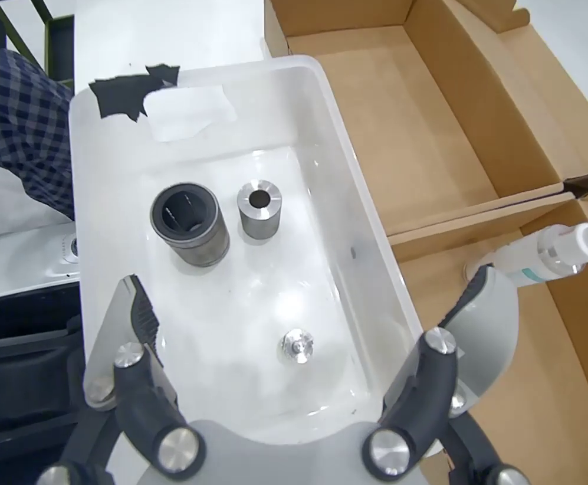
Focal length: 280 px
farther from camera: point (x=356, y=195) than the smaller steel bushing seen at (x=260, y=207)? (yes/no) No.
Between point (x=87, y=171) and the smaller steel bushing seen at (x=260, y=207), how far is it, in centimeters? Around 13 cm.
Along the camera's optical axis, how much farther is point (x=52, y=213) than point (x=144, y=284), in centimeters? The gap is 59 cm.
Estimate how far from the lens point (x=551, y=427) is. Report lengths in centimeters. It's about 24 cm away.
